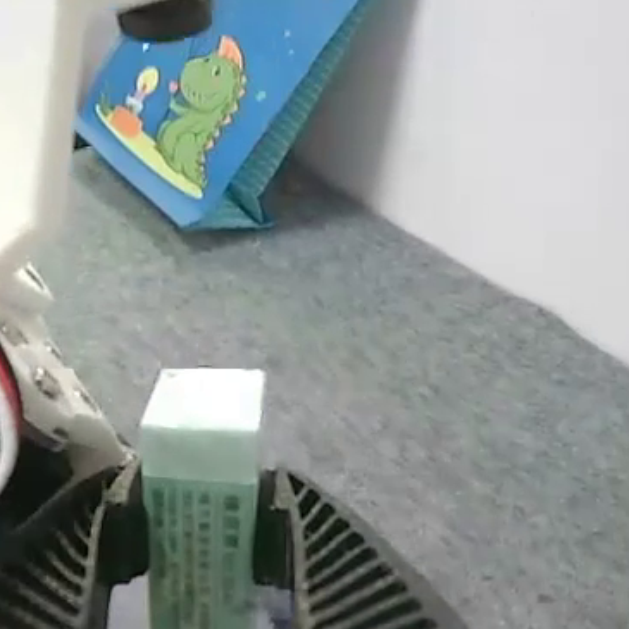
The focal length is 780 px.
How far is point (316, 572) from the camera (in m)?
0.10
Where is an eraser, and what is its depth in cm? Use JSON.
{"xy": [200, 583], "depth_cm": 12.6}
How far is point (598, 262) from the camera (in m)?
0.49
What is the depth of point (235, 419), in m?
0.11
